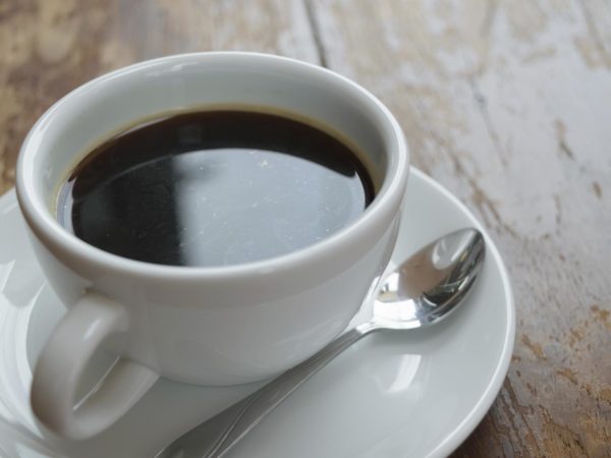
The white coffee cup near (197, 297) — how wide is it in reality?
around 84 millimetres
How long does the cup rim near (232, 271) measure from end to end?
around 91 millimetres
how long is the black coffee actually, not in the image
around 84 millimetres
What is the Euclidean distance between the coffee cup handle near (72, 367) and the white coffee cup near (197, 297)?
around 31 millimetres
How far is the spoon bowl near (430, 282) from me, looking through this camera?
around 346 millimetres
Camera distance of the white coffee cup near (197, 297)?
around 274 millimetres
